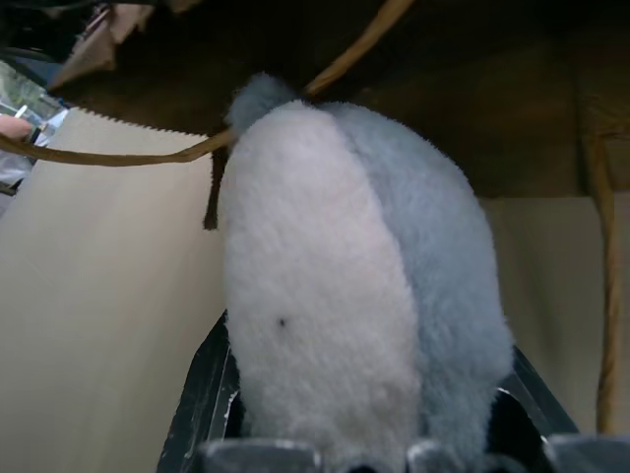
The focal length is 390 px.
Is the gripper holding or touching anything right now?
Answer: It appears to be holding a fuzzy, plush-looking object between its dark jaws.
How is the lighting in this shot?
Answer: It's fairly dim and uneven, with deep shadow across the top and a brighter patch at the left edge.
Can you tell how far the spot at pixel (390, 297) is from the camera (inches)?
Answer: Around 2.2 in
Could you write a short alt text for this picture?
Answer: A soft white and blue-grey plush object seen up close at a robot gripper, with brown paper and twisted cord-like handles behind it.
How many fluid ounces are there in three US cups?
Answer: Three US cups equal 24 US fluid ounces, since each cup holds 8.
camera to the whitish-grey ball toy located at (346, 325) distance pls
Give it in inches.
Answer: Around 2.1 in
